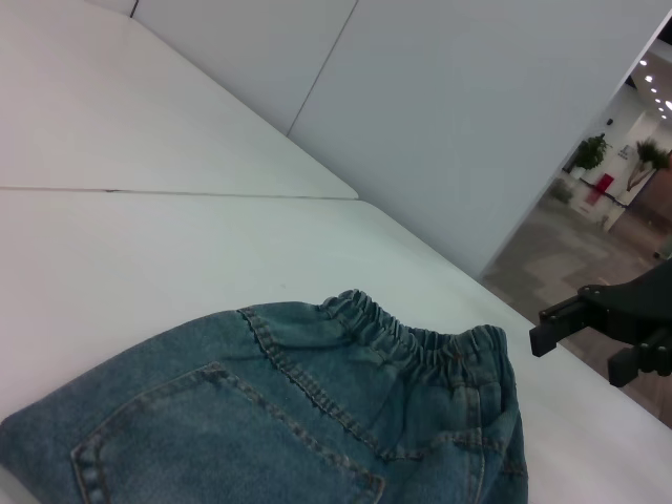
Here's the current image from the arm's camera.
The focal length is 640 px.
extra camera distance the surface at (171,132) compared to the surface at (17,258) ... 351 mm.
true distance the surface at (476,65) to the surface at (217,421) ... 700 mm.
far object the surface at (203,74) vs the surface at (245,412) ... The surface at (203,74).
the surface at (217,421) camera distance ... 334 mm.
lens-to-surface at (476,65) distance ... 883 mm.
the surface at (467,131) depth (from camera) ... 897 mm.
